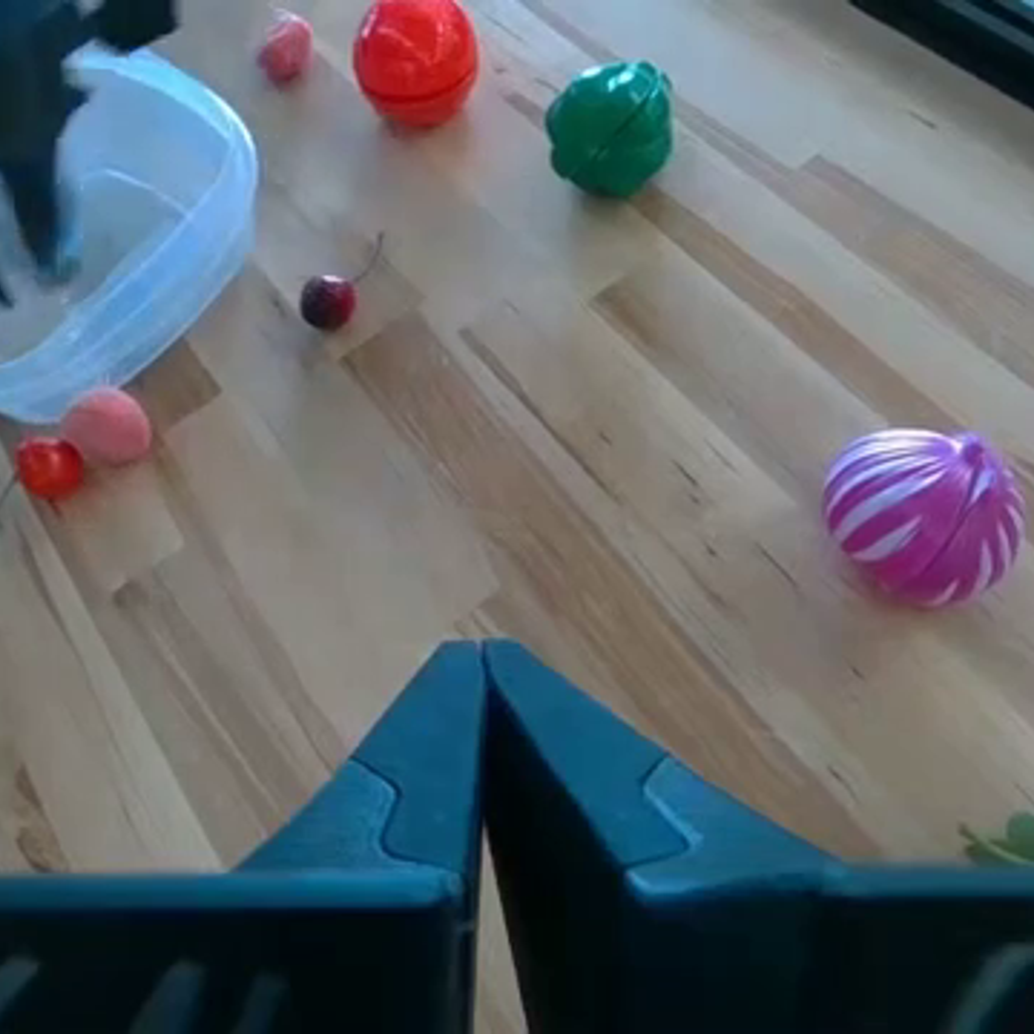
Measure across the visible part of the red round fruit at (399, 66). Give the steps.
Actual size ≈ 5.6 cm
Edge pixels: (354, 66), (478, 66)
Apparent size = 478 - 354 = 124 px
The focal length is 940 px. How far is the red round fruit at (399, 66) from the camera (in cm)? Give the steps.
Distance = focal length · actual size / apparent size = 940 · 5.6 / 124 = 42.5 cm
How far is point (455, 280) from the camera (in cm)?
38.9
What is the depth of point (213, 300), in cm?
40.5
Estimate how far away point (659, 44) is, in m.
0.426
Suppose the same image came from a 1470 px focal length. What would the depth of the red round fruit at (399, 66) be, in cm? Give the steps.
Distance = focal length · actual size / apparent size = 1470 · 5.6 / 124 = 66.4 cm
